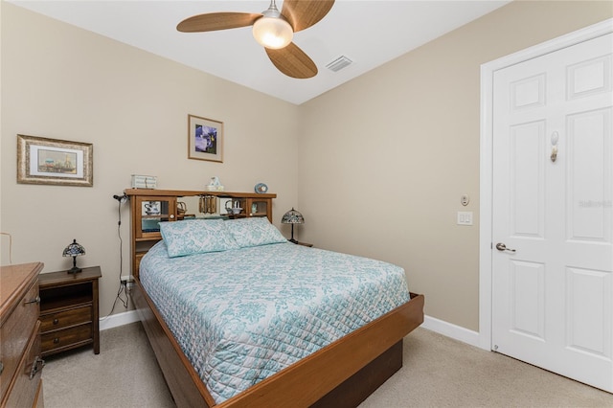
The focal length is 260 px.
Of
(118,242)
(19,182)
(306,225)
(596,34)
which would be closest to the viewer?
(596,34)

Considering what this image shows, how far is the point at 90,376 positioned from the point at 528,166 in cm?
369

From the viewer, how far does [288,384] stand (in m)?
1.15

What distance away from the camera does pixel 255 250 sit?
8.75 feet

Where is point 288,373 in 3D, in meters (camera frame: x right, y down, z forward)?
(-0.08, 0.75, 1.15)

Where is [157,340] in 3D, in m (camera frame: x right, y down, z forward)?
(-0.95, 0.87, 1.65)

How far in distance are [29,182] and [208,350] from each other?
2.44 m

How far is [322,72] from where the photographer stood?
324cm

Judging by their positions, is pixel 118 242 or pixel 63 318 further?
pixel 118 242

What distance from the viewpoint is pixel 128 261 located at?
9.12ft

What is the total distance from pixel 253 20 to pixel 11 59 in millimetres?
2215

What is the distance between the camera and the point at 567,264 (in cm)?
189

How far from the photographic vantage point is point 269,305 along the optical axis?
1272 mm

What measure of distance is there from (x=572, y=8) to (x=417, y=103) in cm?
120

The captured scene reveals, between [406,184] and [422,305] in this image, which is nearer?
[422,305]

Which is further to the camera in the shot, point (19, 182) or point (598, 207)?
point (19, 182)

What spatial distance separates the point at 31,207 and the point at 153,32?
77.4 inches

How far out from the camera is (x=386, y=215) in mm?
3037

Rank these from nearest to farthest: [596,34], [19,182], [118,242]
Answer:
[596,34] < [19,182] < [118,242]

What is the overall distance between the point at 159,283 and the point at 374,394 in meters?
1.65

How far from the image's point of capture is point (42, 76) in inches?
91.4

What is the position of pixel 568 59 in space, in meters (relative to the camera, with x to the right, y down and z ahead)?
(1.90, -1.05, 1.88)

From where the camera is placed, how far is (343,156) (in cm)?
356
